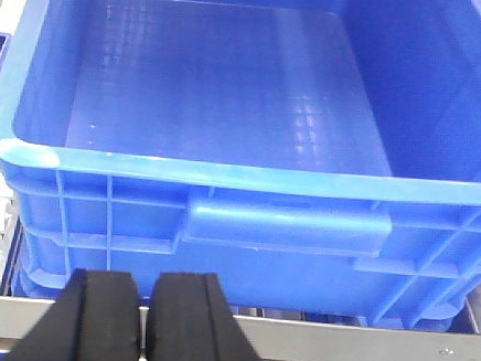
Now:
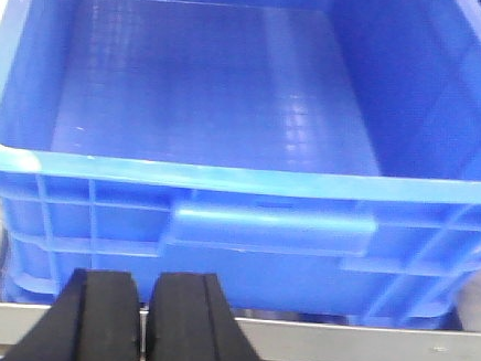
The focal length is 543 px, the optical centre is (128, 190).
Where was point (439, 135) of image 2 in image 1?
[453, 137]
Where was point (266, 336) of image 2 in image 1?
[273, 335]
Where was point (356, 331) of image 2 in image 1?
[365, 332]
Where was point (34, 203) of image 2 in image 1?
[52, 199]
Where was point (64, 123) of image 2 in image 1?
[78, 120]
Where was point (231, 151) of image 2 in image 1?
[243, 151]
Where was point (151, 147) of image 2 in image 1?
[164, 146]
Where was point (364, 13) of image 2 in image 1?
[378, 15]
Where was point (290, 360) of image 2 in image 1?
[300, 359]
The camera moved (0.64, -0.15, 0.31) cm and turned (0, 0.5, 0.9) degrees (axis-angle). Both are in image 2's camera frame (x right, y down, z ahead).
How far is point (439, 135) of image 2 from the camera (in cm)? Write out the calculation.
In image 1: (453, 137)
Lens distortion: small
Corrected for the turn = (453, 137) rotated by (0, -0.5, -0.9) degrees = (446, 132)
Parallax in x = 446 − 439 = 7 px, too small to triangulate
Estimated depth ≈ 38.1 cm
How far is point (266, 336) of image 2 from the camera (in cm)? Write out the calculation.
In image 1: (273, 335)
Lens distortion: small
Corrected for the turn = (273, 335) rotated by (0, -0.5, -0.9) degrees = (270, 332)
Parallax in x = 270 − 266 = 4 px, too small to triangulate
Estimated depth ≈ 37.6 cm
